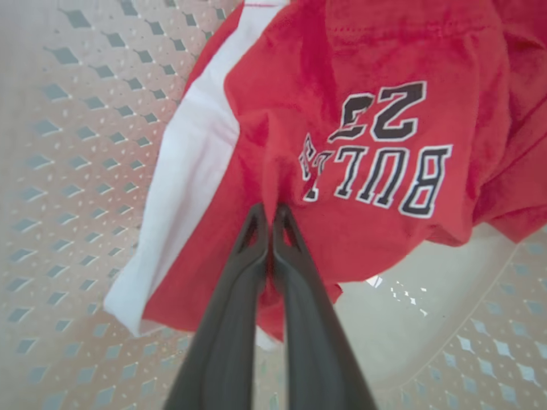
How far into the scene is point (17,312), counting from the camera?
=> 0.099 m.
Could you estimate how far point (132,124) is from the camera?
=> 0.125 m.
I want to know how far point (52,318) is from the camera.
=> 0.112 m.
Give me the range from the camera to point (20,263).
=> 0.098 m.
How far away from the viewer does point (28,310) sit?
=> 0.103 m.
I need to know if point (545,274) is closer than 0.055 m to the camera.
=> No.
